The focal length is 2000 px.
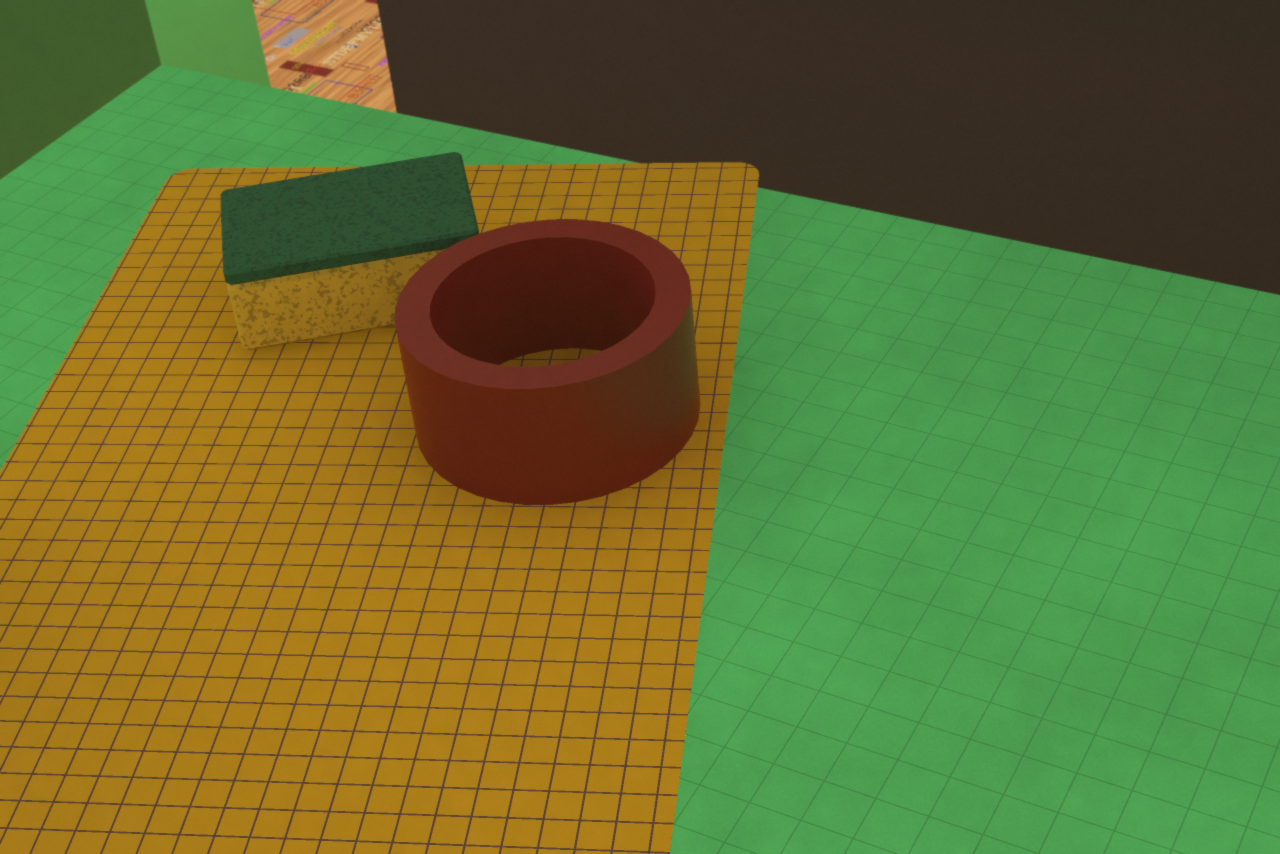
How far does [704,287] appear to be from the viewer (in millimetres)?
753

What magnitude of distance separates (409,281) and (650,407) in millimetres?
98

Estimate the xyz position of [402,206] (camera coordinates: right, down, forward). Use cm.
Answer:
(-8.9, -8.2, 74.7)

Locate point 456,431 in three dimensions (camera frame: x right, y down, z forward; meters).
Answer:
(-0.060, 0.001, 0.653)

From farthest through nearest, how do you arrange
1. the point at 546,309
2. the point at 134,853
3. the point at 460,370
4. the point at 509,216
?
the point at 509,216 > the point at 546,309 > the point at 460,370 > the point at 134,853

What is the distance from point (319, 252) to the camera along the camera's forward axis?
0.727 meters

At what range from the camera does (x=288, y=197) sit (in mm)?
759

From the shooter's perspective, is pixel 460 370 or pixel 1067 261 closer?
pixel 460 370

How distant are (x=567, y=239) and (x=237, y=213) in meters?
0.138

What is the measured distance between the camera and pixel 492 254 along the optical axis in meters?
0.698

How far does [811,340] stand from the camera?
0.721 metres

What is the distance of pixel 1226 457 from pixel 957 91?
1.132 feet

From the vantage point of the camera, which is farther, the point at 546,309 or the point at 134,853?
the point at 546,309

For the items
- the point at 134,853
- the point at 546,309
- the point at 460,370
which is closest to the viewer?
the point at 134,853

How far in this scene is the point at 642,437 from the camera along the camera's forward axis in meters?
0.656

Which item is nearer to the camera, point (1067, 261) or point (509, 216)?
point (1067, 261)

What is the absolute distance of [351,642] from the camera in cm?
61.6

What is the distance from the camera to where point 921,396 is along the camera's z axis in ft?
2.263

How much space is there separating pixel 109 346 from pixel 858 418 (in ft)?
0.933

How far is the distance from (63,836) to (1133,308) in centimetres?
40.6

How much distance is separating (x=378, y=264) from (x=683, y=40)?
331mm

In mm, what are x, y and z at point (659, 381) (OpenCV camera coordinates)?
(6, -15, 650)

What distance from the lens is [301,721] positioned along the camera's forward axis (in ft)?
1.939
